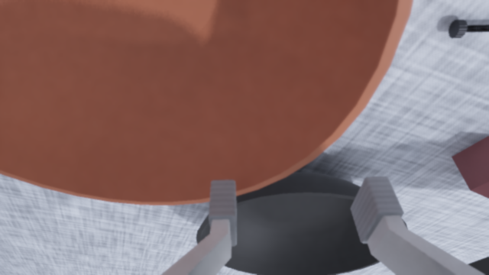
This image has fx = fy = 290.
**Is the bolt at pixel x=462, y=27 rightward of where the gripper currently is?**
Yes

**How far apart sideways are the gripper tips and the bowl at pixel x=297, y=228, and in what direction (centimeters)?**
Right 2.8 centimeters

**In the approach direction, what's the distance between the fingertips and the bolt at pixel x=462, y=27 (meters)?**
0.048 meters

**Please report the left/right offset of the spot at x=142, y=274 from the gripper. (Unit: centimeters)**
Left 15.3 centimeters

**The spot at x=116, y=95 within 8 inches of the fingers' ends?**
Yes

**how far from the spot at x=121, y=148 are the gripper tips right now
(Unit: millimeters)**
84 millimeters

